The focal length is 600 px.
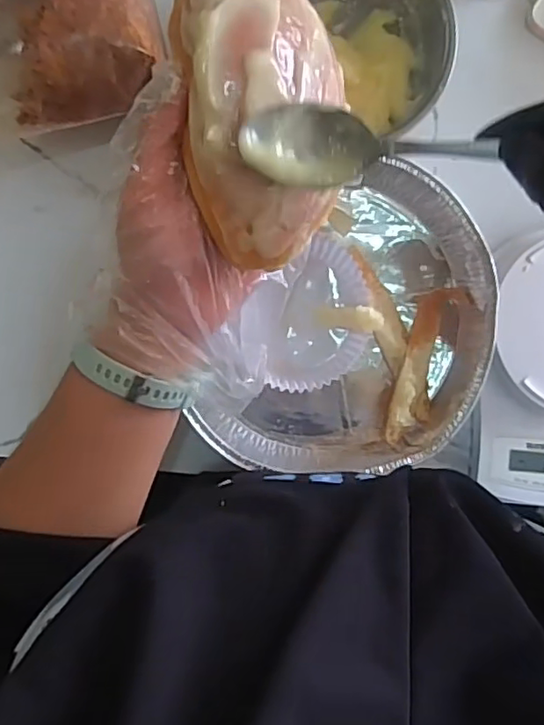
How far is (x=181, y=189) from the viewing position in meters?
0.261

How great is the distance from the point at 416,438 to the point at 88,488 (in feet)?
0.700

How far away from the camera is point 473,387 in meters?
0.395

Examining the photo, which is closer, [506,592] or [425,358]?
[506,592]

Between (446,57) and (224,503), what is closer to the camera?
(224,503)

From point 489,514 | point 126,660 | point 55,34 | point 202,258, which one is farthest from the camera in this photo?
point 55,34

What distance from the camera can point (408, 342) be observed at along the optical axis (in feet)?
1.375

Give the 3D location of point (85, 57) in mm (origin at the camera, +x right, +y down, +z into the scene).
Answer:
(-114, -189, 362)

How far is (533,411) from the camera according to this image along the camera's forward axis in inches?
16.02

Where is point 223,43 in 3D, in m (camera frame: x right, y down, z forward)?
(-0.020, -0.131, 0.235)

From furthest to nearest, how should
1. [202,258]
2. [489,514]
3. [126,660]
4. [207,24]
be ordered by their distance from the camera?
[202,258] → [207,24] → [489,514] → [126,660]

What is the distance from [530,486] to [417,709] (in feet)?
0.935

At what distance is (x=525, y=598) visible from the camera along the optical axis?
0.188 metres

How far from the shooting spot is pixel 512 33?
42.4 cm

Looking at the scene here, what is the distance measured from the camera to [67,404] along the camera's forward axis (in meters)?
0.306

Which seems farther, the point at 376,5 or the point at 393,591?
the point at 376,5

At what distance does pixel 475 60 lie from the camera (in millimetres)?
435

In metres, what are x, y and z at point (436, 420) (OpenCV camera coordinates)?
(0.114, 0.038, 0.413)

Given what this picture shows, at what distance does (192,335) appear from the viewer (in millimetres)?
284

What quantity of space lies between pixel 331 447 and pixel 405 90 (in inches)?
10.28

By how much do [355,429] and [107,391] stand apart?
0.201m

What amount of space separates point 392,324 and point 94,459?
0.217m

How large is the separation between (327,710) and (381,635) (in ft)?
0.085
